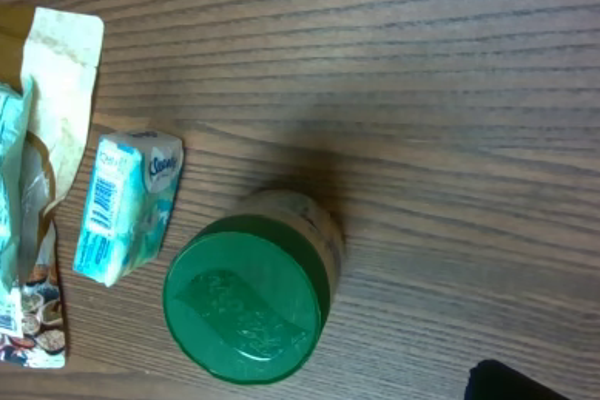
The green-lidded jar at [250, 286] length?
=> Roughly 91 mm at its longest.
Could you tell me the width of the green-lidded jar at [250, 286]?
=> Somewhere near 60 mm.
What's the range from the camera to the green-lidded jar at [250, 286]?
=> Maybe 192 mm.
